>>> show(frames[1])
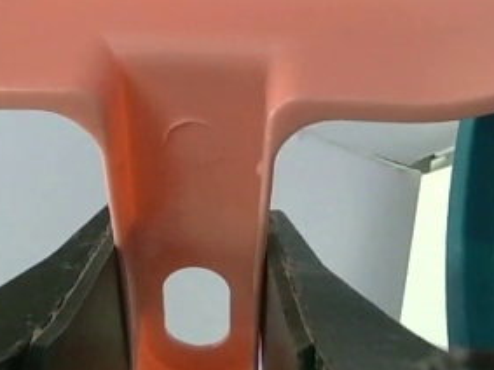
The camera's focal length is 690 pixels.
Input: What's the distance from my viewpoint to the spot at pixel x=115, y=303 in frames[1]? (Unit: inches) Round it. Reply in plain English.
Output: The spot at pixel x=115, y=303 in frames[1] appears at a camera distance of 5 inches.
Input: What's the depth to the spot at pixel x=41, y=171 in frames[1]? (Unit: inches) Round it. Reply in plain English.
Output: Looking through the camera, the spot at pixel x=41, y=171 in frames[1] is about 25 inches away.
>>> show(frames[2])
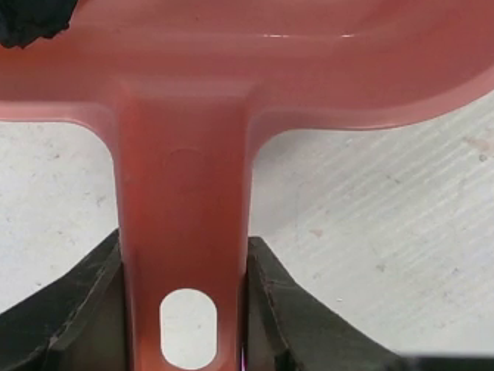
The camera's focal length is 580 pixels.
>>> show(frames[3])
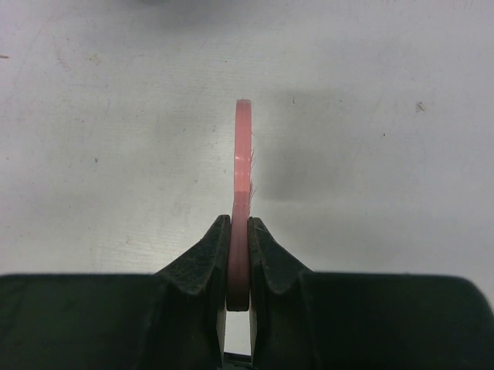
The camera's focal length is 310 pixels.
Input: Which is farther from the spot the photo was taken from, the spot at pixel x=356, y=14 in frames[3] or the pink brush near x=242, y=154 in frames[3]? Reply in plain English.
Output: Of the spot at pixel x=356, y=14 in frames[3] and the pink brush near x=242, y=154 in frames[3], the more remote from the camera is the spot at pixel x=356, y=14 in frames[3].
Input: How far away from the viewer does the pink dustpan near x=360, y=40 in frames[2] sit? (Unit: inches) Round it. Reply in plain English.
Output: Seen from the camera, the pink dustpan near x=360, y=40 in frames[2] lies at a depth of 5 inches.
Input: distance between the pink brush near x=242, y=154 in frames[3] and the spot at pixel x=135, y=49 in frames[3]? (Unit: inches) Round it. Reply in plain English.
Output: Straight-line distance, the pink brush near x=242, y=154 in frames[3] to the spot at pixel x=135, y=49 in frames[3]: 11 inches.
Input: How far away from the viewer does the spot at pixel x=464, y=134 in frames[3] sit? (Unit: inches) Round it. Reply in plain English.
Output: Along the camera's viewing axis, the spot at pixel x=464, y=134 in frames[3] is 13 inches out.
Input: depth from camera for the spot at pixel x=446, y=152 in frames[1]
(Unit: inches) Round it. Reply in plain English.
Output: The spot at pixel x=446, y=152 in frames[1] appears at a camera distance of 27 inches.
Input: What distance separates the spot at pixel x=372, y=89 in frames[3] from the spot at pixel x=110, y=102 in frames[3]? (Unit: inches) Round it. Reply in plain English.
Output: distance from the spot at pixel x=372, y=89 in frames[3] to the spot at pixel x=110, y=102 in frames[3] is roughly 13 inches
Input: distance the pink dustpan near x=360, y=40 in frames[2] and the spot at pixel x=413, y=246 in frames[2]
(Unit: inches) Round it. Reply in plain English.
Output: Taking depth into account, the pink dustpan near x=360, y=40 in frames[2] and the spot at pixel x=413, y=246 in frames[2] are 3 inches apart.
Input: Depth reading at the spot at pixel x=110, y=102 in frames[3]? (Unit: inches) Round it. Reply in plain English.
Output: The camera sees the spot at pixel x=110, y=102 in frames[3] at a depth of 15 inches.
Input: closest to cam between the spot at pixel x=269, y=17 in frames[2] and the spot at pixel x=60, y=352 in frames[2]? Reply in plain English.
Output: In the depth comparison of the spot at pixel x=269, y=17 in frames[2] and the spot at pixel x=60, y=352 in frames[2], the closer one is the spot at pixel x=60, y=352 in frames[2].
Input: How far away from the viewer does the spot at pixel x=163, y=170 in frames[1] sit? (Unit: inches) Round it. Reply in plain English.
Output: Judging by eye, the spot at pixel x=163, y=170 in frames[1] is 4 inches from the camera.
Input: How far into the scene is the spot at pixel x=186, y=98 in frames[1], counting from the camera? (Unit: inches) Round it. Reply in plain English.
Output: The image puts the spot at pixel x=186, y=98 in frames[1] at a depth of 4 inches.
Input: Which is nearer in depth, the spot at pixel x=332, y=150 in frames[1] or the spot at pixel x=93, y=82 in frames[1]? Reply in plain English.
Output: Comparing the spot at pixel x=332, y=150 in frames[1] with the spot at pixel x=93, y=82 in frames[1], the nearer to the camera is the spot at pixel x=93, y=82 in frames[1].
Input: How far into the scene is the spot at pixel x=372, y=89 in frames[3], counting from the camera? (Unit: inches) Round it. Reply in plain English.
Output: The z-distance from the camera to the spot at pixel x=372, y=89 in frames[3] is 14 inches.
